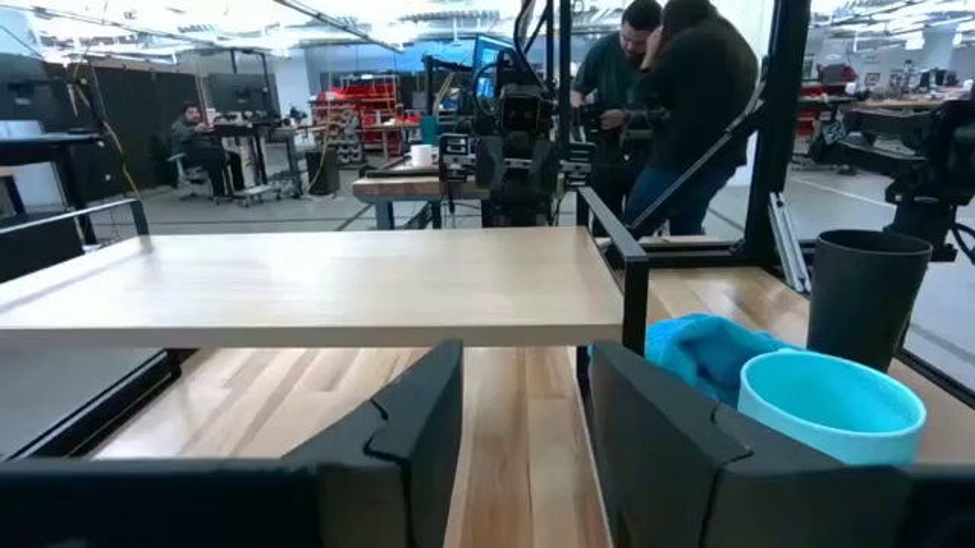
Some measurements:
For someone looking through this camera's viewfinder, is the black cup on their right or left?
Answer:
right
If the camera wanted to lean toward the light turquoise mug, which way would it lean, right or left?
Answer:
right
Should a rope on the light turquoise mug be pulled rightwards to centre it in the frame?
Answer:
no
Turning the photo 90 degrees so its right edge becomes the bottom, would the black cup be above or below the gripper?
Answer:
below
